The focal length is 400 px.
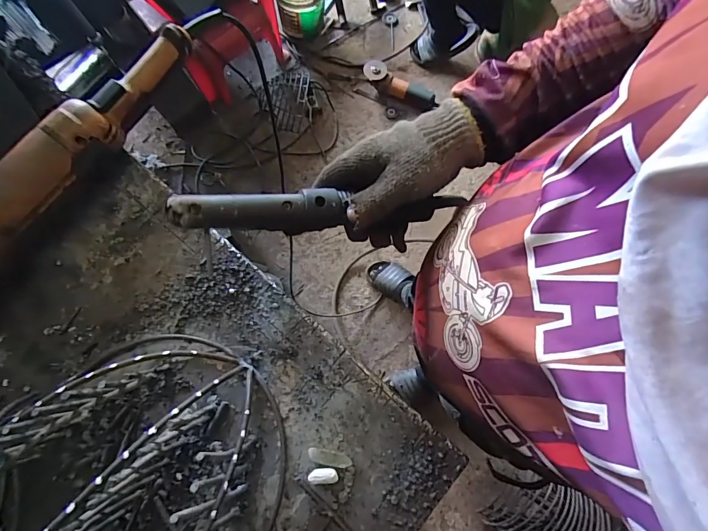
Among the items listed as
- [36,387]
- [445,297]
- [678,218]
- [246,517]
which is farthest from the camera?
[36,387]

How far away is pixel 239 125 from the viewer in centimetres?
149.2

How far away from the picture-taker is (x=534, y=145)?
315 mm

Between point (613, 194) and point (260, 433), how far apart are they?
32.7 centimetres

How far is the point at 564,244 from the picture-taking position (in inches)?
9.27

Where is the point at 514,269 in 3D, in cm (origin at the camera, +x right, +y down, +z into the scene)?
(10.3, 0.3, 25.4)

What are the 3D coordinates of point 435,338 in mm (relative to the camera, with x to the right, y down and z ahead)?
(67, 61, 330)

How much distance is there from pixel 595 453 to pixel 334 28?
5.605 feet

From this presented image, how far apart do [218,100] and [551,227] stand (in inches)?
57.50

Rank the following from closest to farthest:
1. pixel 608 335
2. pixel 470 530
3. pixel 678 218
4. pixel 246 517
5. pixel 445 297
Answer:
pixel 678 218 < pixel 608 335 < pixel 445 297 < pixel 246 517 < pixel 470 530

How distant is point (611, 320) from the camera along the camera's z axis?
0.211 m

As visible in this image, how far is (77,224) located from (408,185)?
1.156ft

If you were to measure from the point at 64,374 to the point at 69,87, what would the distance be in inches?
56.43

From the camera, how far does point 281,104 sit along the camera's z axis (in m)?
1.442

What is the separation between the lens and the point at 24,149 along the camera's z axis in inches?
14.35

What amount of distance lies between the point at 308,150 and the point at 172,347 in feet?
3.800

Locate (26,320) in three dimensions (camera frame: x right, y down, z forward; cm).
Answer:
(-33.0, 5.5, 40.0)

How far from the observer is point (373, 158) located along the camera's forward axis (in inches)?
13.31

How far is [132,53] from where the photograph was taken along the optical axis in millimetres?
1221

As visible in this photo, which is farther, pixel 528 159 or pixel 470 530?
pixel 470 530

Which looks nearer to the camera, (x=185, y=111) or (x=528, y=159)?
(x=528, y=159)

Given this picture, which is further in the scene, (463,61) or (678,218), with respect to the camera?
(463,61)

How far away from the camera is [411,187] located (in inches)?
12.77
